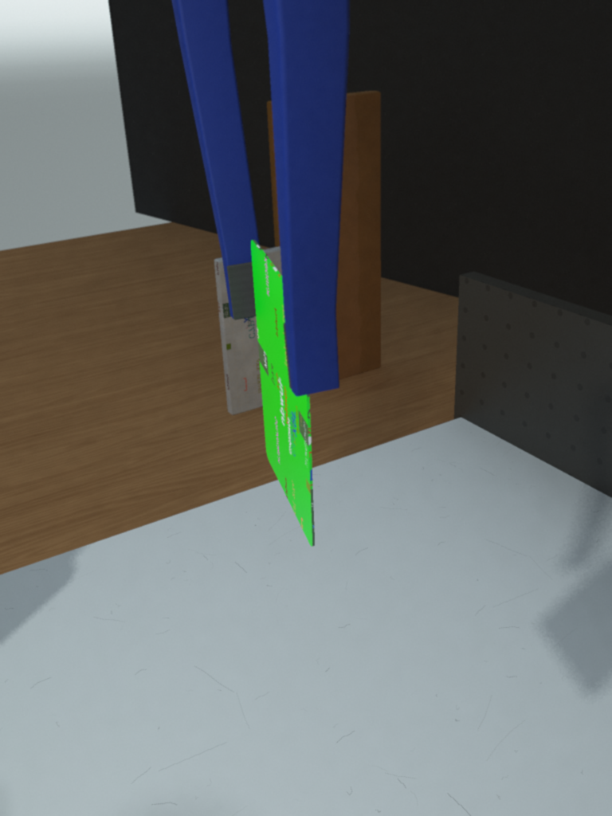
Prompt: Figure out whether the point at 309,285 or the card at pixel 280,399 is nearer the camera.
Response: It looks like the point at 309,285 is nearer.

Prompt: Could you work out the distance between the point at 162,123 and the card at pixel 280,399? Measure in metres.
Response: Close to 4.82m.

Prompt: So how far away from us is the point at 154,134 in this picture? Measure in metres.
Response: Estimated at 4.82m.

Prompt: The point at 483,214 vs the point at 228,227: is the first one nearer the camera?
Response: no

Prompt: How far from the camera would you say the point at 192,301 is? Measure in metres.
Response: The camera is 3.56m from the point at 192,301.

